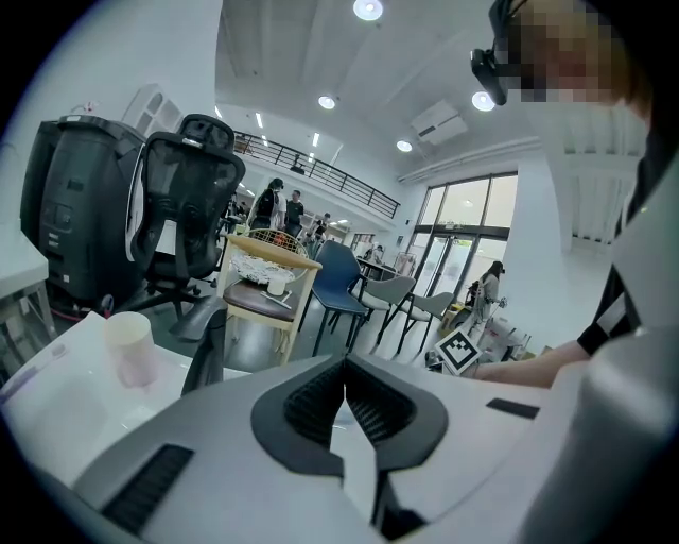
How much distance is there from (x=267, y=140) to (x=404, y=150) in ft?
15.431

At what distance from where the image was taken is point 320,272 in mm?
1270

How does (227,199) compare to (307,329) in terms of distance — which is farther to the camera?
(307,329)

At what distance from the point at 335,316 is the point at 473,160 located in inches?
215.21

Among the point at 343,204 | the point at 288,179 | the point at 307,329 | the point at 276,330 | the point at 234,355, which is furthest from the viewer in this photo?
the point at 343,204

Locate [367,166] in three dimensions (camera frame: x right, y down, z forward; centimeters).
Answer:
(97.6, -428.1, 556.0)

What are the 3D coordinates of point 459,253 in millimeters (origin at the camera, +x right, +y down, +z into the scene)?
(3197, -597, 3801)

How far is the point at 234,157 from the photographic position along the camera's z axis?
546 mm

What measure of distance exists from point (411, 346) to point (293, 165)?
630.9 centimetres

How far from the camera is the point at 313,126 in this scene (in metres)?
4.469

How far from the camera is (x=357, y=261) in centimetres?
149.4

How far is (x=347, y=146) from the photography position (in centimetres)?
511.7

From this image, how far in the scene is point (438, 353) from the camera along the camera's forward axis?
0.239 meters

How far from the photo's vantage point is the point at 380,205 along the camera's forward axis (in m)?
6.020

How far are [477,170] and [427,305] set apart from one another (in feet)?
16.189

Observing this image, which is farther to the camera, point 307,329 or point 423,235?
point 423,235

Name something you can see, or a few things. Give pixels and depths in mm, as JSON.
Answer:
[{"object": "black faucet", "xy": [206, 356], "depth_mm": 155}]

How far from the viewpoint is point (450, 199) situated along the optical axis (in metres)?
4.395
